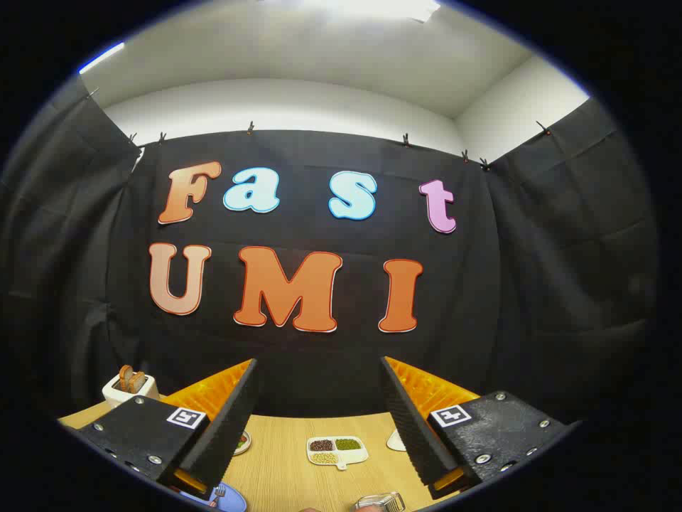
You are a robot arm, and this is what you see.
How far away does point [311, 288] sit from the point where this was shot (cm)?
76.0
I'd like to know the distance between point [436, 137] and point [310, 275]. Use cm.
134.7
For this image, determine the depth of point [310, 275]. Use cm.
76.6
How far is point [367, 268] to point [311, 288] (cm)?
20.6
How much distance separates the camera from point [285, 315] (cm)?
73.9
